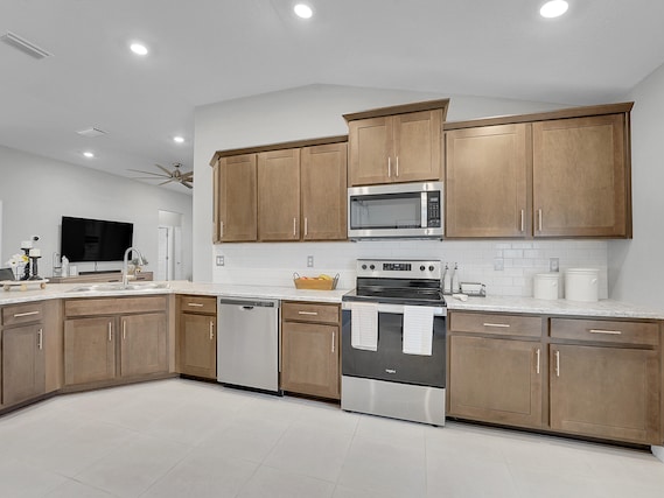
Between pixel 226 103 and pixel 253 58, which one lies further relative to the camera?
pixel 226 103

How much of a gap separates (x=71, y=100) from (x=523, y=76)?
4.61m

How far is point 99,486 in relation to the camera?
1683 mm

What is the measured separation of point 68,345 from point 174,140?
3.42 meters

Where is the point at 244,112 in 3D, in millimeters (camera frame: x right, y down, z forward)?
(-1015, -1569, 3691)

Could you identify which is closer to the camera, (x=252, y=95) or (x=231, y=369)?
(x=231, y=369)

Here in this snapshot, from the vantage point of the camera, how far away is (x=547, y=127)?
101 inches

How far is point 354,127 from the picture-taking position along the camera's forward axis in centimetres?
290

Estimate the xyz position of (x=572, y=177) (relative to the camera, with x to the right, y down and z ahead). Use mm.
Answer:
(1785, -532, 2524)

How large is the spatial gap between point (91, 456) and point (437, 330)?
239 centimetres

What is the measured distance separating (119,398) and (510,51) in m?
4.06

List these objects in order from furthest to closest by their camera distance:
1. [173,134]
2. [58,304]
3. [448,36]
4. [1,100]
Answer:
[173,134], [1,100], [58,304], [448,36]

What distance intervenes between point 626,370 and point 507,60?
2202mm

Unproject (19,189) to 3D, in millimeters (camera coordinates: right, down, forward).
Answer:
(-5226, -994, 5169)

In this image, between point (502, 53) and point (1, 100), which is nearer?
point (502, 53)

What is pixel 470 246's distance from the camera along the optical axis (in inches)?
117

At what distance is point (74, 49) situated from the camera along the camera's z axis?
2.70 m

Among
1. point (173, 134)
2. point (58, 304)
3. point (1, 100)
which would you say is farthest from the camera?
point (173, 134)

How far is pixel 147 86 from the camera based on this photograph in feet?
11.0

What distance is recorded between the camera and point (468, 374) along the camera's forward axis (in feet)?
7.85

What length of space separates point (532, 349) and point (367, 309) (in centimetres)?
114

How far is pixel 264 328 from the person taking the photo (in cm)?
282

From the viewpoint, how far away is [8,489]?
1636mm
